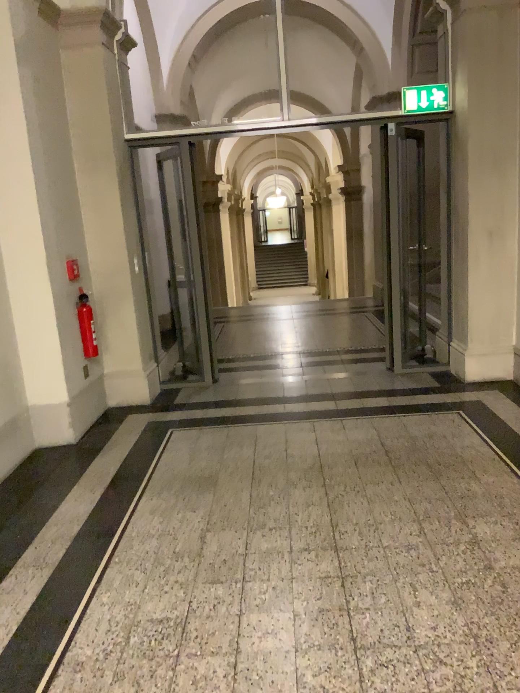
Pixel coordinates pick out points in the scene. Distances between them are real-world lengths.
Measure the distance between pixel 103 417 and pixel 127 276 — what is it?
1145mm

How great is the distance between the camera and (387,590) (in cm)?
221

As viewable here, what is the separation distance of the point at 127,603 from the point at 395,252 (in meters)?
3.60

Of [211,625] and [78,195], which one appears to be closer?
[211,625]

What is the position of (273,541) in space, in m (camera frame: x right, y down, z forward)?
(0.07, 0.91, 2.61)

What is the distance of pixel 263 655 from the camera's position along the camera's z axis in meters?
1.94

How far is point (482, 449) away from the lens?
3.42m

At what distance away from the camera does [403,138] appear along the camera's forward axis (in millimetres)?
4719

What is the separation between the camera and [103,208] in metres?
4.53

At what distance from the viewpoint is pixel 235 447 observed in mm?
3756

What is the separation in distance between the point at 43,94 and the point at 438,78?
118 inches

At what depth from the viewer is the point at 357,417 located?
4125 mm

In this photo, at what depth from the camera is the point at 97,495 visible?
3215 mm

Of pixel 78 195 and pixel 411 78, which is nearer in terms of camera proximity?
pixel 78 195

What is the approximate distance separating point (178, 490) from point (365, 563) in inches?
47.0

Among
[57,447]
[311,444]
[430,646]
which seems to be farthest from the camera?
[57,447]

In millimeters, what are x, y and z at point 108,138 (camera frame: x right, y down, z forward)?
(-1155, -1542, 4441)

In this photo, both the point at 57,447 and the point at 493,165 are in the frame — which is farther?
the point at 493,165

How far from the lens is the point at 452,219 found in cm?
467

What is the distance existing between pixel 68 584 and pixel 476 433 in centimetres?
256

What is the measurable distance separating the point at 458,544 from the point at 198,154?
12.4ft

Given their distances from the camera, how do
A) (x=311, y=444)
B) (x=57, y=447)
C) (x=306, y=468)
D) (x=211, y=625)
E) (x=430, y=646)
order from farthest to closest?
(x=57, y=447)
(x=311, y=444)
(x=306, y=468)
(x=211, y=625)
(x=430, y=646)

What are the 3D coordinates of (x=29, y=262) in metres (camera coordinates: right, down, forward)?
(-1.49, -0.50, 3.76)
